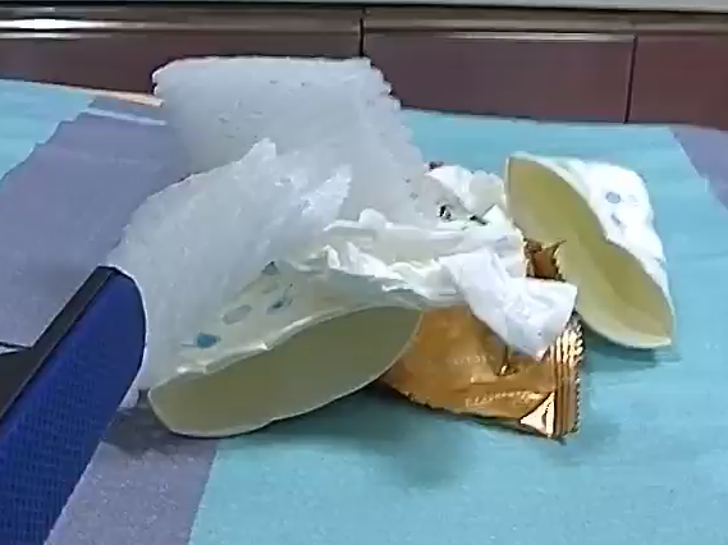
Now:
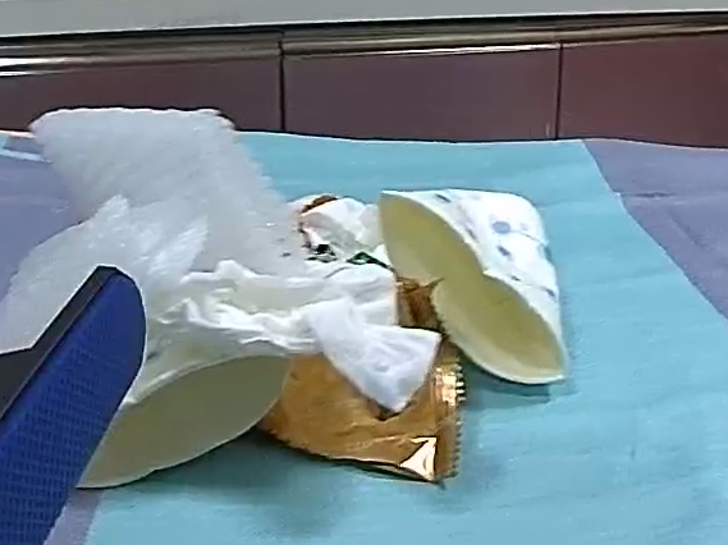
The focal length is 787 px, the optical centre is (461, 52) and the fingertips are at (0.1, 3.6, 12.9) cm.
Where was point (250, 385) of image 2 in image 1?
[377, 338]
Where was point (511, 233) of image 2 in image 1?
[622, 203]
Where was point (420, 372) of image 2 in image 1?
[558, 323]
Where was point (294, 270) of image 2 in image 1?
[430, 224]
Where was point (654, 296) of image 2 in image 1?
out of view
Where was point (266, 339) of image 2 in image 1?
[407, 288]
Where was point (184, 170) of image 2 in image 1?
[332, 118]
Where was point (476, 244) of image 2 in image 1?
[596, 210]
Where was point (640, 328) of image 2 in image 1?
out of view
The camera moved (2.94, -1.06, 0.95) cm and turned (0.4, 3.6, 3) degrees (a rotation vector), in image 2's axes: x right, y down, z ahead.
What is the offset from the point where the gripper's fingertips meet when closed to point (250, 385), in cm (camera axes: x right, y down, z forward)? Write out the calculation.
Match in image 1: (377, 338)
Lens distortion: too large to triangulate
Depth by eye ≈ 22.0 cm
Right of the camera ≈ -6.5 cm
Down from the camera ≈ 10.2 cm
From the fingertips = (right, down, depth) - fingertips = (-6.5, 10.2, 22.0) - (0.1, 3.6, 12.9) = (-6.6, 6.6, 9.1) cm
Between the fingers? no
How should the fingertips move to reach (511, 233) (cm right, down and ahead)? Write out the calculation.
Match in image 1: (622, 203)
Lens distortion: small
Without the rotation = (622, 203) rotated by (-0.4, -3.6, -3) degrees = (579, 200)
Disparity in x = 579 - 511 = 68 px
Pixels from centre = 579 - 461 = 118 px
Depth = (focal length · move right - pixels from centre · move ahead) / disparity = (787 · 2.94 - 118 · 0.95) / 68 = (2313.78 - 112.1) / 68 = 2201.68 / 68 = 32.4 cm
Right of the camera ≈ 2.1 cm
Down from the camera ≈ 7.6 cm
From the fingertips = (right, down, depth) - fingertips = (2.1, 7.6, 32.4) - (0.1, 3.6, 12.9) = (2.0, 4.0, 19.5) cm
Between the fingers? no
